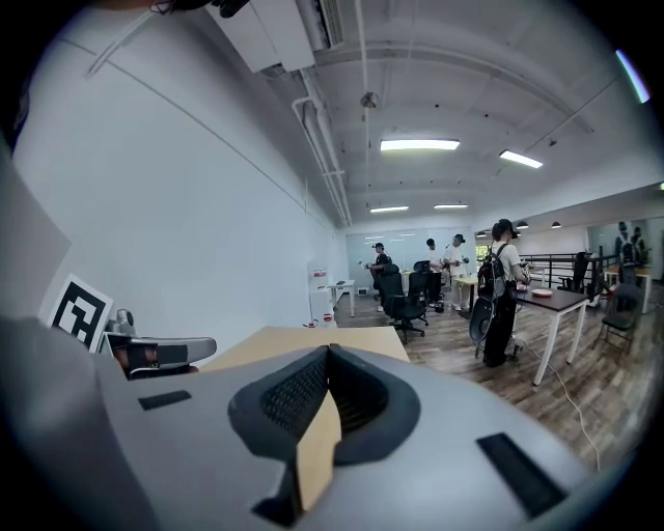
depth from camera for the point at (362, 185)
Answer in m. approximately 4.289 meters
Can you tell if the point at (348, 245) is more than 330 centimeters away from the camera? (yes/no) yes
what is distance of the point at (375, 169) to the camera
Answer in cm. approximately 346.4 centimeters
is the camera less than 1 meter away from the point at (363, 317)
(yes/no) no
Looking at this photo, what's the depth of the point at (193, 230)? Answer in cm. approximately 63.1 centimeters
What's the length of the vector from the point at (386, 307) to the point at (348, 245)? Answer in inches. approximately 120.3 inches
